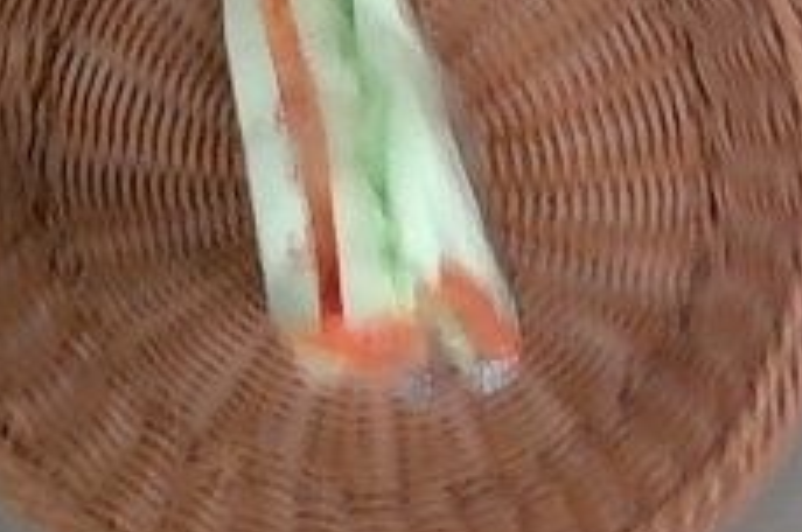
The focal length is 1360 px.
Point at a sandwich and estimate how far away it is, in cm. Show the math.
Location: (355, 148)
Edges: (249, 188), (449, 124)
Size in pixels = √((449 − 249)² + (188 − 124)²) = 210 px
Real size ≈ 5.4 cm
Depth = focal length × real size ÷ size in pixels = 1360 × 5.4 ÷ 210 = 35.0 cm
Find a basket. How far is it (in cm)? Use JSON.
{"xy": [1, 281], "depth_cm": 42.9}
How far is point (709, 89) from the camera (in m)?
0.42
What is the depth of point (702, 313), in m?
0.43
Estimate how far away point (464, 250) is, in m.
0.34
